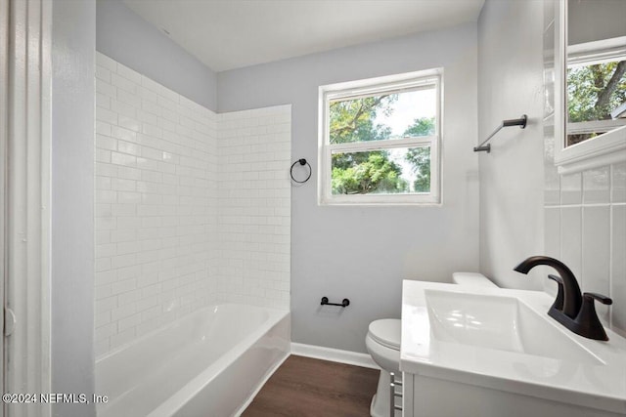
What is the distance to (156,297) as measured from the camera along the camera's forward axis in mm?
1949

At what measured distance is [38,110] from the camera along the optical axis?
80 cm

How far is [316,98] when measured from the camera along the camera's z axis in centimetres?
225

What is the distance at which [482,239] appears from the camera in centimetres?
181

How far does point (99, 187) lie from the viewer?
5.21 feet

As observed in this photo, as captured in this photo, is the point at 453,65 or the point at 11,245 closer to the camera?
the point at 11,245

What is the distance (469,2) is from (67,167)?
2334 mm

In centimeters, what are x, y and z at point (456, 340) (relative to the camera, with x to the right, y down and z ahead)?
(49, 45, 90)

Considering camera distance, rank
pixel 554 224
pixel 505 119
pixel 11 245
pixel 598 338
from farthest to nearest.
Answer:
pixel 505 119
pixel 554 224
pixel 11 245
pixel 598 338

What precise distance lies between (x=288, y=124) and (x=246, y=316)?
1721 mm

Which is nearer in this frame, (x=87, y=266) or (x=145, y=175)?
(x=87, y=266)

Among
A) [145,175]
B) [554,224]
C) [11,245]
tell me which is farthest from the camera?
[145,175]

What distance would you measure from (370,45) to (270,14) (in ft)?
2.63

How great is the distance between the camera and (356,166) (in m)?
2.24

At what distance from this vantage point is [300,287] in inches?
89.4

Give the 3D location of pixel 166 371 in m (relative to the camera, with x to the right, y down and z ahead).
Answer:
(-1.01, 1.13, 1.85)

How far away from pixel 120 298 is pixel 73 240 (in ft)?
3.40

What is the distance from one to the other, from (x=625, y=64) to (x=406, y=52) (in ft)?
5.47

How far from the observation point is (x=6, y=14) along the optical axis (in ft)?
2.49

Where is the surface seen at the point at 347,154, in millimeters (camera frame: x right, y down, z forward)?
(296, -459, 2271)

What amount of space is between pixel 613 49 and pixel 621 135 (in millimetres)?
222

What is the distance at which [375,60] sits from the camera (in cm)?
211

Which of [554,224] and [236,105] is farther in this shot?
[236,105]
